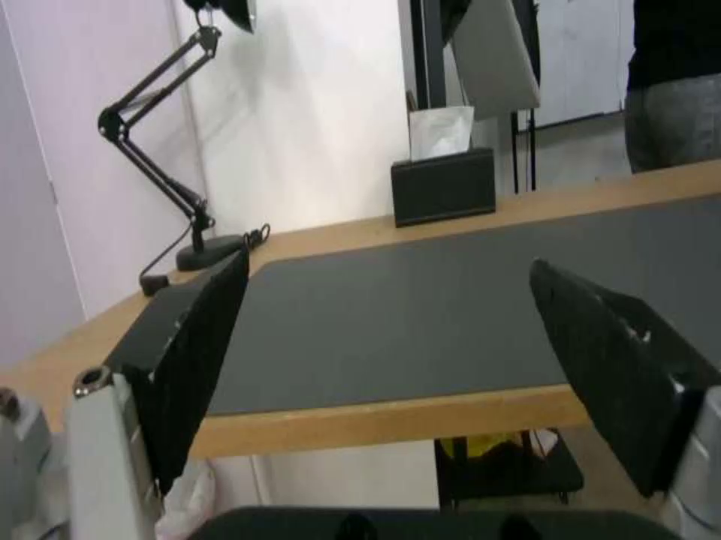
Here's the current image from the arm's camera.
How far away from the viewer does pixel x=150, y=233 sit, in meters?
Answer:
0.940 meters
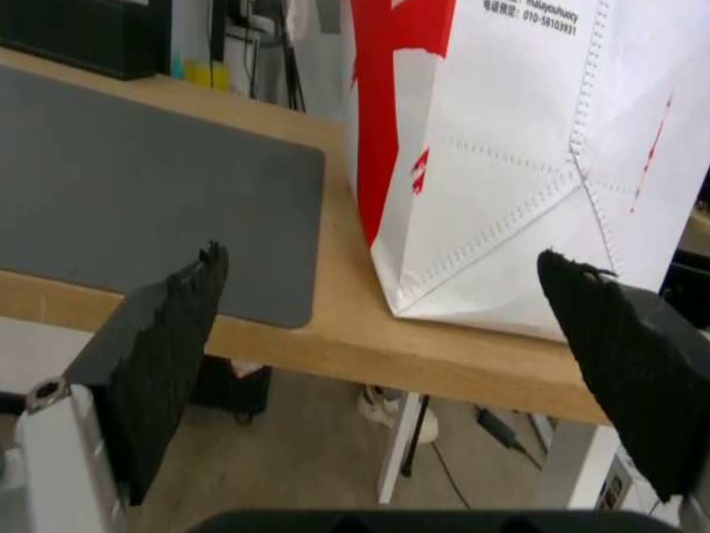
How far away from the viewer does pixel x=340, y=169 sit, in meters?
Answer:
0.530 meters
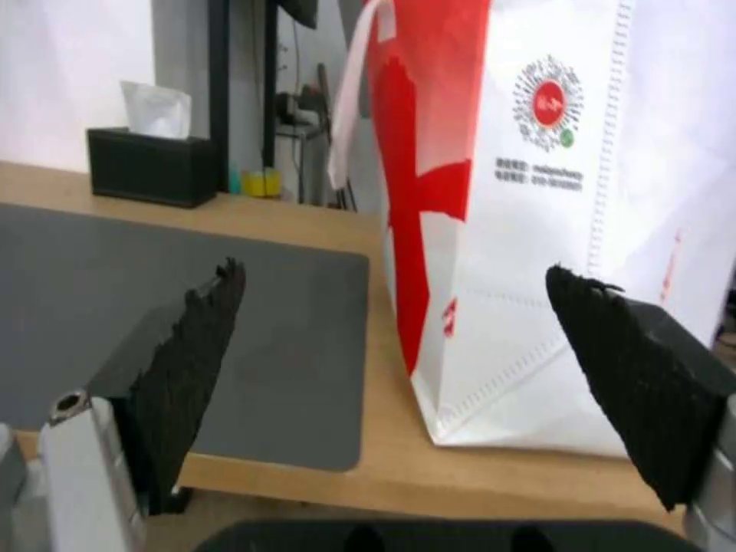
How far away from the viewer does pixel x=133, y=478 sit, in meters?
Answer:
0.075 meters
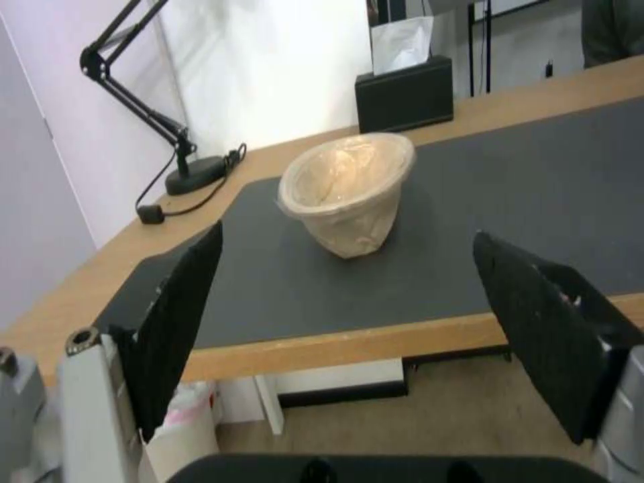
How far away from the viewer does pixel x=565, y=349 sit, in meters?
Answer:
0.082 meters
